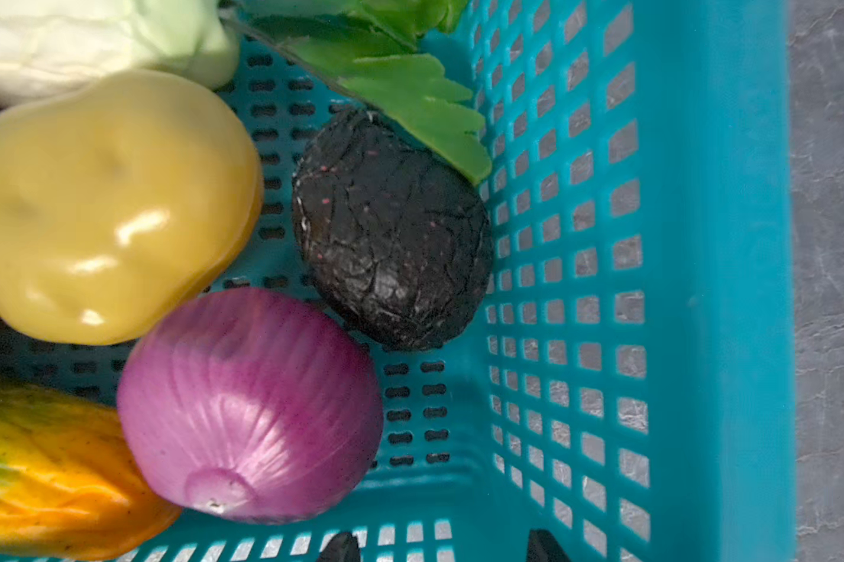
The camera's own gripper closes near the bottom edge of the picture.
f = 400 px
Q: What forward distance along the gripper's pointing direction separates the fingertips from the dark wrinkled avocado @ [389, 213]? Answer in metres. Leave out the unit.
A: 0.050
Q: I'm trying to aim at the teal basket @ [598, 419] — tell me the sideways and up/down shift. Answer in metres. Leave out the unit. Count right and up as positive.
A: (0.039, 0.025)
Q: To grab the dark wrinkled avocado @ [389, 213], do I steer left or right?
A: left
